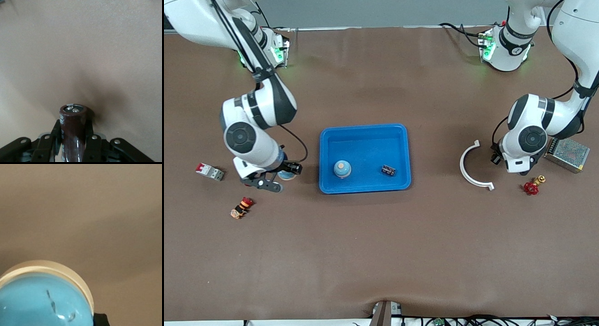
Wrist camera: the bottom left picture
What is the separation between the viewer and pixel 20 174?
0.743ft

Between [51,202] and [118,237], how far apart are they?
7.1cm

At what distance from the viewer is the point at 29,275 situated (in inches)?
5.35

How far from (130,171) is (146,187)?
2.1 cm

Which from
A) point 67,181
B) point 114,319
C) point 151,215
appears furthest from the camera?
point 114,319

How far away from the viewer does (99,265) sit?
26.4cm

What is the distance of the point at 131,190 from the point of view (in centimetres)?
24.7

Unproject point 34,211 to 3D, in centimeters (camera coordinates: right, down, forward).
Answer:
(-4.2, -3.0, 23.8)

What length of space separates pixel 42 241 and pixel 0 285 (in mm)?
107

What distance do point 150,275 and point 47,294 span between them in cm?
16.9

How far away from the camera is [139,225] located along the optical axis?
0.26m

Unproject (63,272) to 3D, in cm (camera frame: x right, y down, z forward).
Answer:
(-1.0, 1.5, 14.6)

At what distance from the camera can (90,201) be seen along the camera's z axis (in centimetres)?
24.4

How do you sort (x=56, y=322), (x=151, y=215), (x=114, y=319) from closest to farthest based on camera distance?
(x=56, y=322), (x=151, y=215), (x=114, y=319)

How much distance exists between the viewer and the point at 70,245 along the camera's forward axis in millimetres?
253

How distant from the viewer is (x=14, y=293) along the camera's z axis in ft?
0.42

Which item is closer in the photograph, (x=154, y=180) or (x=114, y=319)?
(x=154, y=180)

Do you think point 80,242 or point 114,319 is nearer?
point 80,242

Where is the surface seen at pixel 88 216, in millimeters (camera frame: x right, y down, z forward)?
(7, -26, 248)

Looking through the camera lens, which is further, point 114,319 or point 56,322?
point 114,319

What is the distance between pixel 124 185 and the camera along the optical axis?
24.5 centimetres

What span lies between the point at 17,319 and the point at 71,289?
0.03m
